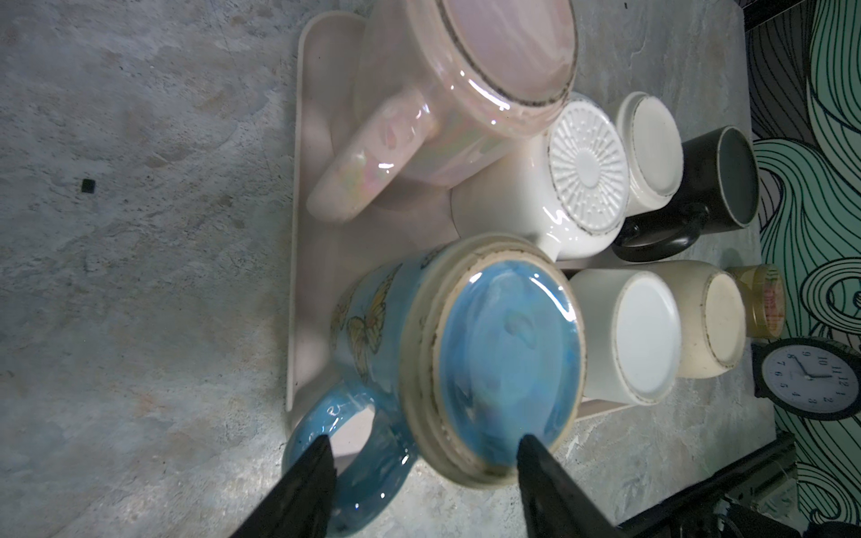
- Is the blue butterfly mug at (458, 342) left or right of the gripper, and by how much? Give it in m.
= right by 0.011
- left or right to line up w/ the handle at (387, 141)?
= left
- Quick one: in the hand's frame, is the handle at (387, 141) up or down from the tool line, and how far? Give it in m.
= up by 0.080
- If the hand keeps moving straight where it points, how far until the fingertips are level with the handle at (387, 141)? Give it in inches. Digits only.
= 2.2
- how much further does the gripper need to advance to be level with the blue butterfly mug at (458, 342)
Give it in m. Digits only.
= 0.011
